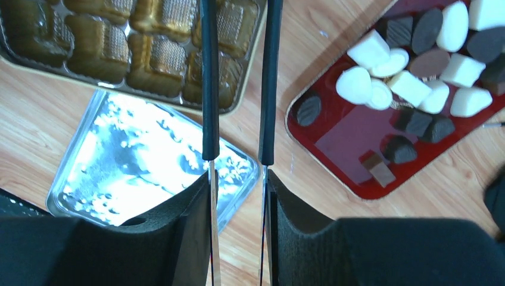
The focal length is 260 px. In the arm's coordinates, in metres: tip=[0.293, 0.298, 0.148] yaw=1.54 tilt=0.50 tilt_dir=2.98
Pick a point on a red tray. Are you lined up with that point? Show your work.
Red tray: at (351, 143)
Where the gripper would land: (236, 116)
Error right in the picture ≈ 0.128 m
Error up in the picture ≈ -0.033 m
Picture right, in the arm's axes = (cos(yaw), sin(yaw)) = (cos(1.54), sin(1.54)) = (0.031, 1.000)
Picture up, in the arm's axes = (-sin(yaw), cos(yaw)) = (-1.000, 0.031)
Move = error right × picture right + error up × picture up = 0.128 × (0.031, 1.000) + (-0.033) × (-1.000, 0.031) = (0.037, 0.127) m
Target = tip + move = (0.293, 0.298) + (0.037, 0.127) = (0.330, 0.425) m
Length of the move = √(0.037² + 0.127²) = 0.132 m
Lined up (within 0.02 m)? 0.132 ≥ 0.02, so no
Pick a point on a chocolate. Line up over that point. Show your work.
Chocolate: at (411, 83)
Where the gripper would land: (236, 116)
Error right in the picture ≈ 0.168 m
Error up in the picture ≈ 0.035 m
Picture right, in the arm's axes = (cos(yaw), sin(yaw)) = (cos(1.54), sin(1.54)) = (0.031, 1.000)
Picture up, in the arm's axes = (-sin(yaw), cos(yaw)) = (-1.000, 0.031)
Move = error right × picture right + error up × picture up = 0.168 × (0.031, 1.000) + 0.035 × (-1.000, 0.031) = (-0.030, 0.169) m
Target = tip + move = (0.293, 0.298) + (-0.030, 0.169) = (0.263, 0.467) m
Length of the move = √((-0.030)² + 0.169²) = 0.172 m
Lined up to begin with (within 0.02 m)? 0.172 ≥ 0.02, so no
